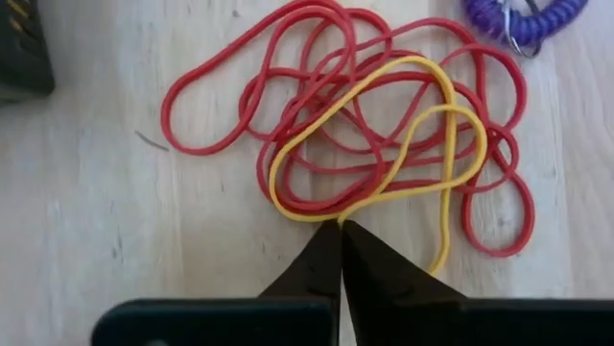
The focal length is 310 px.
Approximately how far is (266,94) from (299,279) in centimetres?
6.5

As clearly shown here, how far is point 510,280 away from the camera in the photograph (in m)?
0.104

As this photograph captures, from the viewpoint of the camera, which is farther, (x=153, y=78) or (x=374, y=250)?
(x=153, y=78)

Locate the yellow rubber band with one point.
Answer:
[384, 154]

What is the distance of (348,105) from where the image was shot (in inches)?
4.12

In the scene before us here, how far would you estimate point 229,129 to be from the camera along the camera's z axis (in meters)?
0.104

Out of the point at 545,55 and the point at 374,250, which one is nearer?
the point at 374,250

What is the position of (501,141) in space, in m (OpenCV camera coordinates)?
(0.065, -0.011, 0.104)

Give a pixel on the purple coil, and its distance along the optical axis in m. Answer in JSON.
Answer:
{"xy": [523, 19], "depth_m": 0.100}

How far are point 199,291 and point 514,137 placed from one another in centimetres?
11.7

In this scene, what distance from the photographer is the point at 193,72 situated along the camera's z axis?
0.334 ft

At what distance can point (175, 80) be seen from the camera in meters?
0.102

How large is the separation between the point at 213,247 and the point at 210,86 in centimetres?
5.4

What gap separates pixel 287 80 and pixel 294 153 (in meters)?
0.025

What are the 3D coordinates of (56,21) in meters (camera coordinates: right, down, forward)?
(-0.082, -0.050, 0.100)

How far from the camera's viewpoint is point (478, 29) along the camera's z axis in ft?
0.346

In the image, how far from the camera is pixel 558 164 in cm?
10.3

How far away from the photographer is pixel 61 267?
0.101 metres
